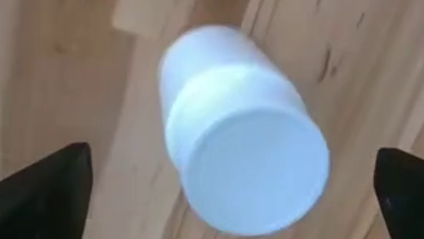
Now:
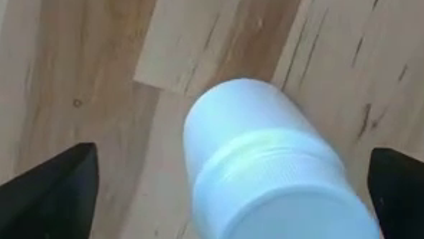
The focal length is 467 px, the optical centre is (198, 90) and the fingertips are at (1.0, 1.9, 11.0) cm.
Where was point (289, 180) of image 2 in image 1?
[250, 104]
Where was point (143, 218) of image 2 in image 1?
[122, 154]
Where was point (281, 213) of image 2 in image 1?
[242, 130]
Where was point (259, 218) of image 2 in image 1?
[223, 136]
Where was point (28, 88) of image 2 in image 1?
[12, 35]
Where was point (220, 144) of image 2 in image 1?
[188, 82]
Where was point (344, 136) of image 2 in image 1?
[307, 78]
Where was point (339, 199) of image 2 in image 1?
[295, 119]
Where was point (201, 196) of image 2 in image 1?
[174, 130]
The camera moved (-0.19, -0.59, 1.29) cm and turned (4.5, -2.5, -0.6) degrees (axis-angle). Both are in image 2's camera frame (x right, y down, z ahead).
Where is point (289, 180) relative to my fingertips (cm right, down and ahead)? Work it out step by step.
Same point in image 1: (250, 104)
Lens distortion: small
Corrected for the turn = (250, 104) rotated by (-4.5, 2.5, 0.6) degrees = (271, 142)
Parallax in y = 142 − 180 = -38 px
Pixels from centre = 142 − 90 = 52 px
Depth = (focal length × move down − pixels from centre × move ahead) / parallax = (467 × (-0.59) − 52 × 1.29) / (-38) = (-275.53 − 67.08) / (-38) = -342.61 / (-38) = 9.0 cm
Right of the camera = (x − centre x) × depth / focal length = (289 − 198) × 9.0 / 467 = 1.8 cm
Down from the camera = (y − centre y) × depth / focal length = (180 − 90) × 9.0 / 467 = 1.7 cm
Offset = (right, down, depth) − fingertips = (1.8, 1.7, 9.0) − (1.0, 1.9, 11.0) = (0.8, -0.2, -2.0) cm
Would closing now pinch that exact spot? yes
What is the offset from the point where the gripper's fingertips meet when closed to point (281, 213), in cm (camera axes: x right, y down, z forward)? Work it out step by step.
Same point in image 1: (242, 130)
Lens distortion: small
Corrected for the turn = (242, 130) rotated by (-4.5, 2.5, 0.6) degrees = (263, 168)
Parallax in y = 168 − 213 = -45 px
Pixels from centre = 168 − 90 = 78 px
Depth = (focal length × move down − pixels from centre × move ahead) / parallax = (467 × (-0.59) − 78 × 1.29) / (-45) = (-275.53 − 100.62) / (-45) = -376.15 / (-45) = 8.4 cm
Right of the camera = (x − centre x) × depth / focal length = (281 − 198) × 8.4 / 467 = 1.5 cm
Down from the camera = (y − centre y) × depth / focal length = (213 − 90) × 8.4 / 467 = 2.2 cm
Offset = (right, down, depth) − fingertips = (1.5, 2.2, 8.4) − (1.0, 1.9, 11.0) = (0.5, 0.3, -2.6) cm
Would closing now pinch that exact spot? maybe
